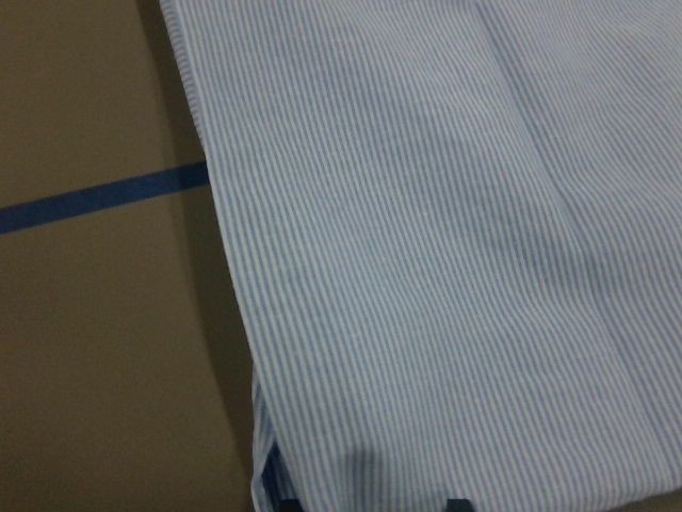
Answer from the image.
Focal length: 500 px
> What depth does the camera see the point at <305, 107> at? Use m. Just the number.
0.193
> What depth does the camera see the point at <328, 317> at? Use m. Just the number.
0.163
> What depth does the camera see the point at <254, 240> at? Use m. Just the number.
0.169
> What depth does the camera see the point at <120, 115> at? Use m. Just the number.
0.193
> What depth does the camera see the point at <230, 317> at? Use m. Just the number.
0.175
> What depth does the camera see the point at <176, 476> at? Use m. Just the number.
0.156
